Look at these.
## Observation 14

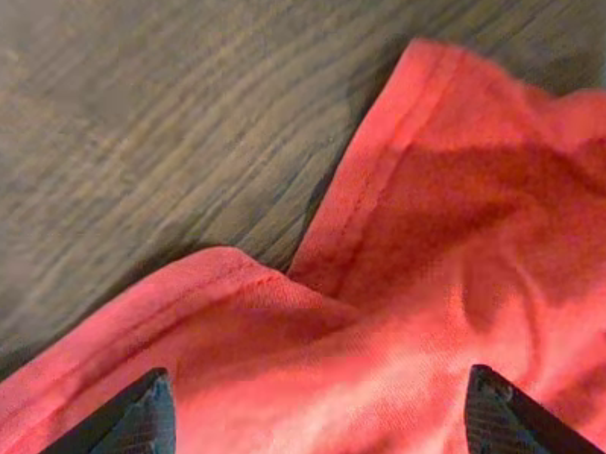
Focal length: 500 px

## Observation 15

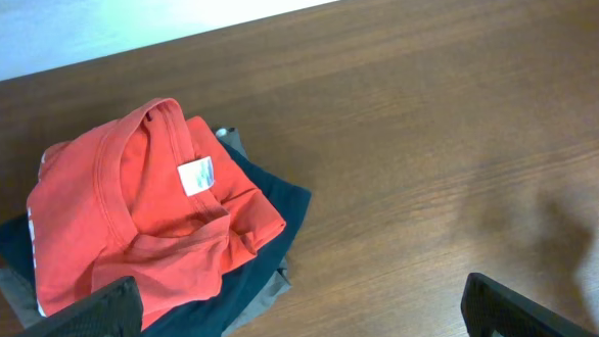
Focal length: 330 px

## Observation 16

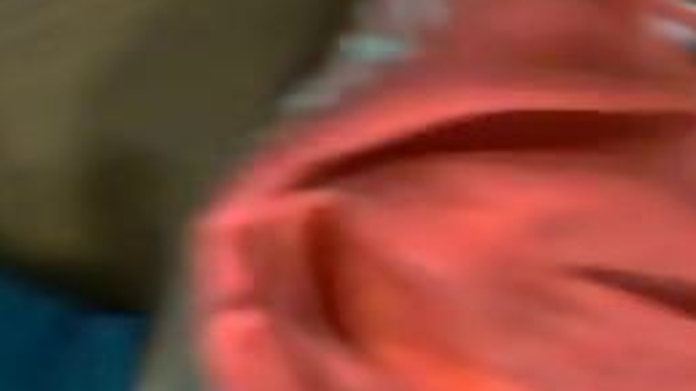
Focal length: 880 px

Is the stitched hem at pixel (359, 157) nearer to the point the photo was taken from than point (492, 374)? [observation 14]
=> no
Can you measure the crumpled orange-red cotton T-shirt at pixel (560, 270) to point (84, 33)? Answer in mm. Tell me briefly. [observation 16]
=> Best guess: 187mm.
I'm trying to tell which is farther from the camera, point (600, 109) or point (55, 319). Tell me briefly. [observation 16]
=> Point (55, 319) is deeper.
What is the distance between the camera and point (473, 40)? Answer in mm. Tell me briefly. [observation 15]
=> That's 596mm.
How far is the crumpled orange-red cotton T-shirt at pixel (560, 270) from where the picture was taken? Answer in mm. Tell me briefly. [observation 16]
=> It's 231mm away.
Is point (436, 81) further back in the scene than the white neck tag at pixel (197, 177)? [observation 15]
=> yes
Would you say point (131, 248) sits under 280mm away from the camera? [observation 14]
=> yes
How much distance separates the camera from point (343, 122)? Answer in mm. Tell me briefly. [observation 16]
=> Point (343, 122) sits about 240mm away.
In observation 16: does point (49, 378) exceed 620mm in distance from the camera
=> no
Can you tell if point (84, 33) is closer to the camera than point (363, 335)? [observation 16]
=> no
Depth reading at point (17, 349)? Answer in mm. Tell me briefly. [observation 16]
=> Close to 298mm.
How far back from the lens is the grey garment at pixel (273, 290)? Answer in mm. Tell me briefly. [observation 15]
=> 426mm, roughly.
